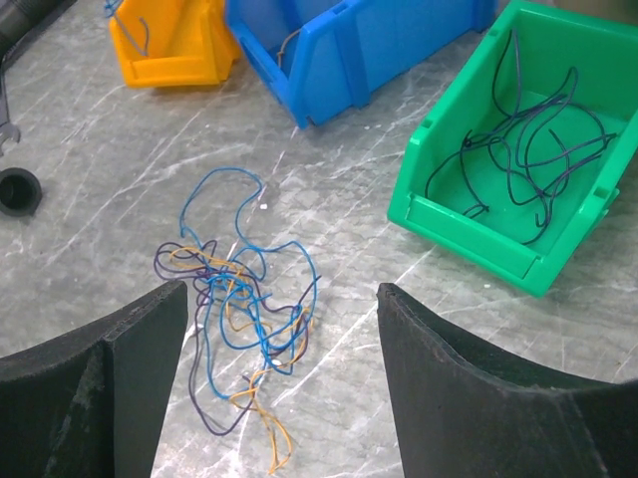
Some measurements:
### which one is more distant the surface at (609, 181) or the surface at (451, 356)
surface at (609, 181)

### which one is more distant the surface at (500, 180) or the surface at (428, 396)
surface at (500, 180)

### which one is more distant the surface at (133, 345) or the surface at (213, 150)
surface at (213, 150)

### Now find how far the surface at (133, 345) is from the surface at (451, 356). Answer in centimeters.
7

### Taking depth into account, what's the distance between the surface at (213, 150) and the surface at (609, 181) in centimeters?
34

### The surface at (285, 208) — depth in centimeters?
40

